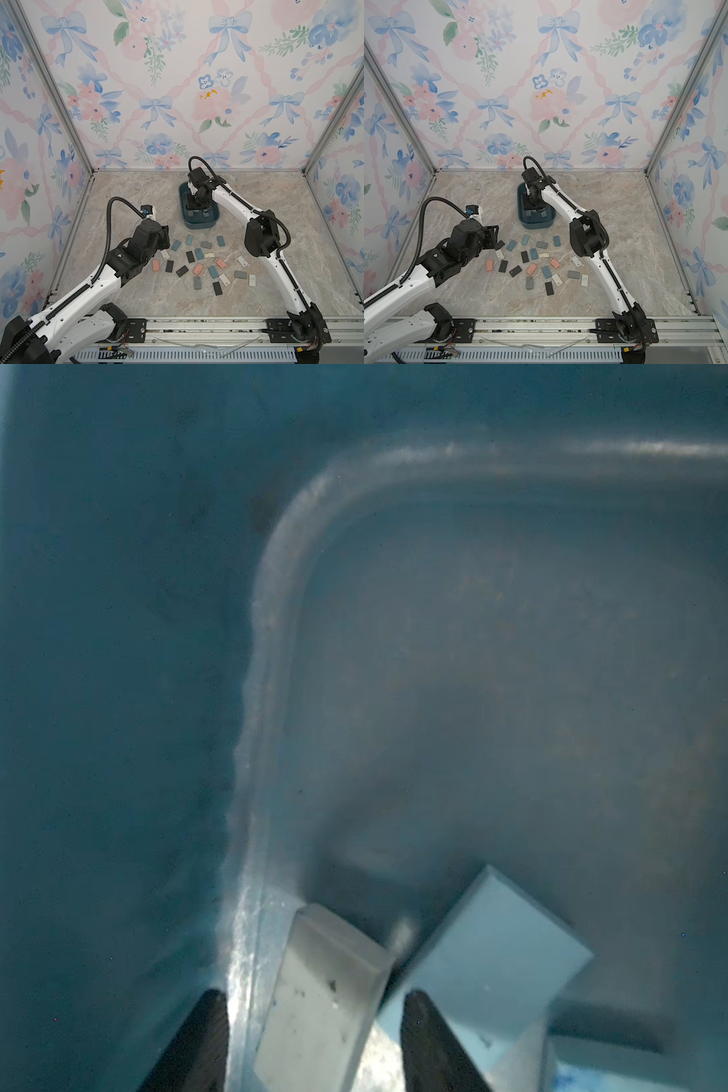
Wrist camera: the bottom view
distance camera to the pale grey block eraser at (324, 1011) (cm): 11
